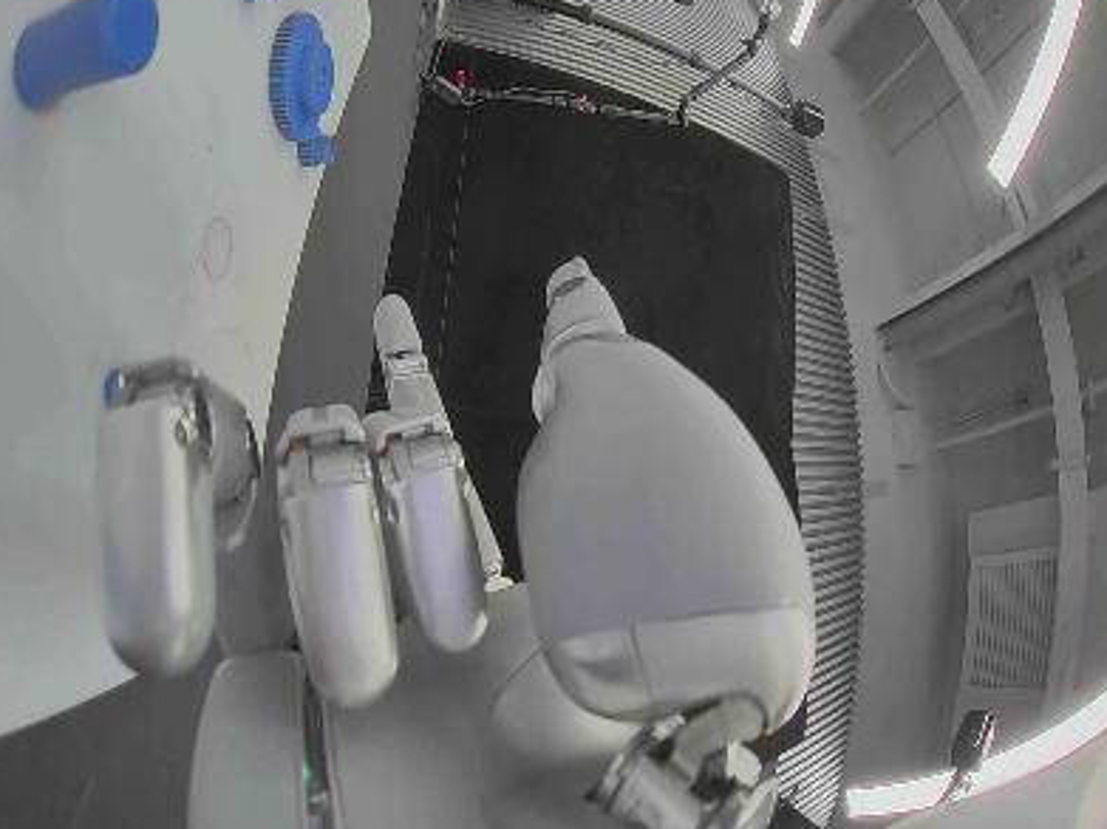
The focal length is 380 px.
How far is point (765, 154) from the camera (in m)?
1.389
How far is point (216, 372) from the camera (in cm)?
15.0
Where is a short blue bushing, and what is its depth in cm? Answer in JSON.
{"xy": [301, 60], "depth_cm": 16.5}
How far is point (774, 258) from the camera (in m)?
1.196
